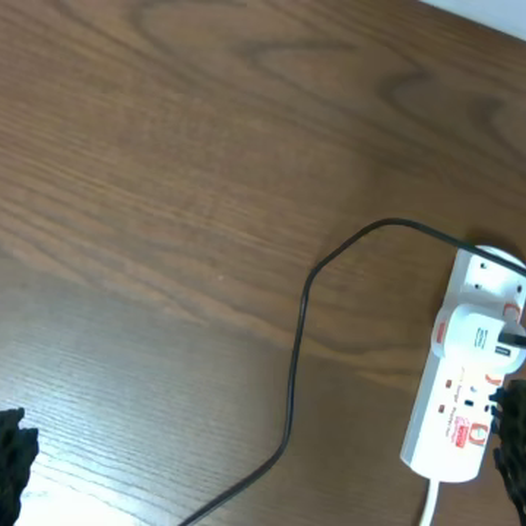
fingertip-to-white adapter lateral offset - 18.0 cm to the right.
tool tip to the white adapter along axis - 23.9 cm.
